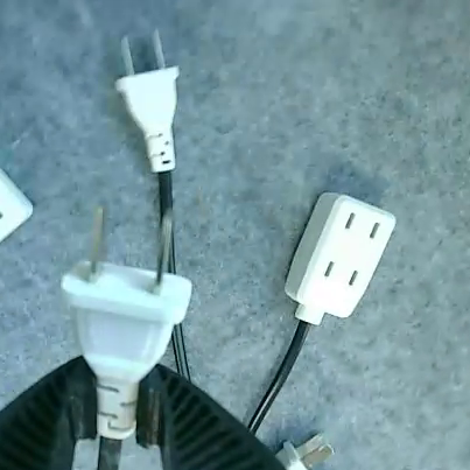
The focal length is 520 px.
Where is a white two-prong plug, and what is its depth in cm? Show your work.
Location: (148, 92)
Opposite edges: (125, 100), (175, 102)
Apparent span = sqrt((175 - 125)^2 + (102 - 100)^2) = 50 px
Real span: about 2.0 cm
Depth = focal length * real span / apparent span = 520 * 2.0 / 50 = 20.8 cm
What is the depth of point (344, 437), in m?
0.267
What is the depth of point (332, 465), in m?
0.269
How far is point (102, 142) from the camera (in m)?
0.218
